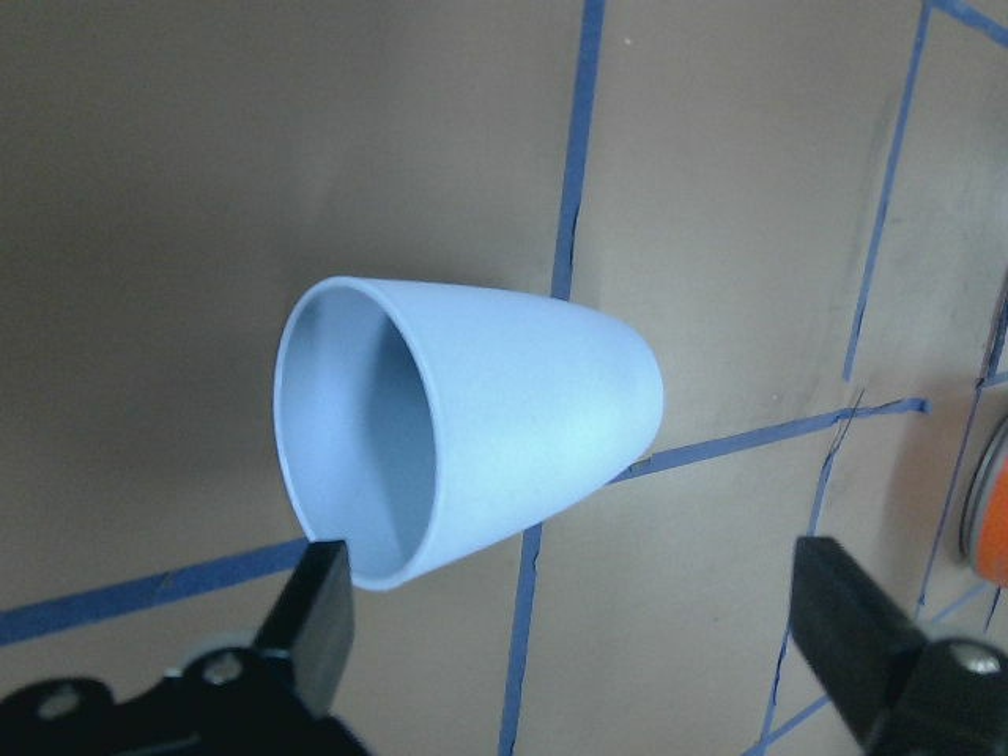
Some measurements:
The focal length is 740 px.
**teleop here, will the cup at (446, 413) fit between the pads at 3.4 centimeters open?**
No.

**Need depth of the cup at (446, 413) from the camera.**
16.7 centimeters.

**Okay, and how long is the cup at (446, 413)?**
11.5 centimeters.

